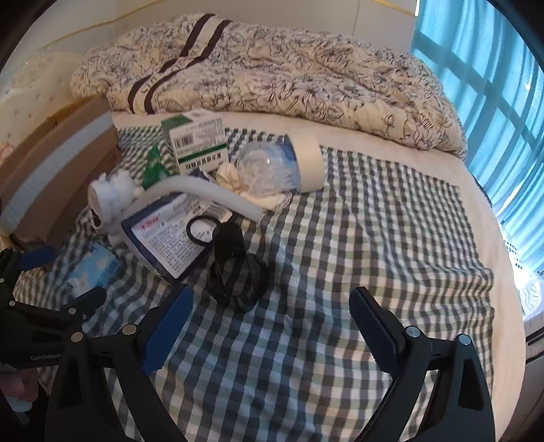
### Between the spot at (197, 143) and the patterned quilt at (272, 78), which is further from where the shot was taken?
the patterned quilt

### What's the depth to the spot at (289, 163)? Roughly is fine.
9 in

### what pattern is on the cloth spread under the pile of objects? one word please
checkered

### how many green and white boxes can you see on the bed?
there's just one.

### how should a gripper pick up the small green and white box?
grip it gently by two opposite sides so the box doesn't get crushed.

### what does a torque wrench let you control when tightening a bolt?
how much torque is applied

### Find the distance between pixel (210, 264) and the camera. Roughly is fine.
8 in

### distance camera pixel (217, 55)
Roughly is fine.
23 in

